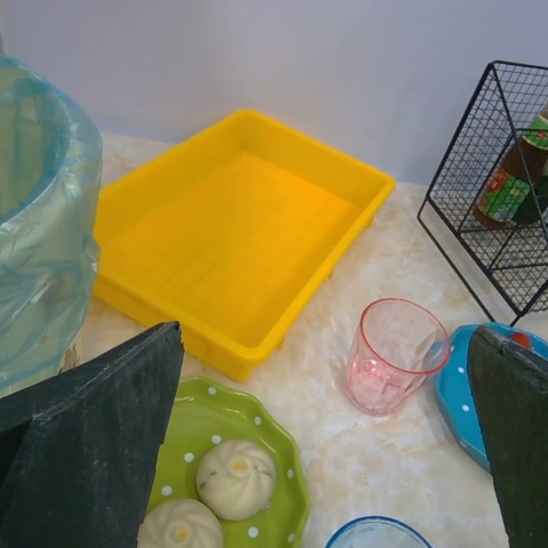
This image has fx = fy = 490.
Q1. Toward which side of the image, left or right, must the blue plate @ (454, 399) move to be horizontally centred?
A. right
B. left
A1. B. left

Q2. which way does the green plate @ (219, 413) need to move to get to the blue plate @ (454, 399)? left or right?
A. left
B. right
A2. B. right

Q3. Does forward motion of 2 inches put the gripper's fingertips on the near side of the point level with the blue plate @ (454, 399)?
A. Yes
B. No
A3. A. Yes

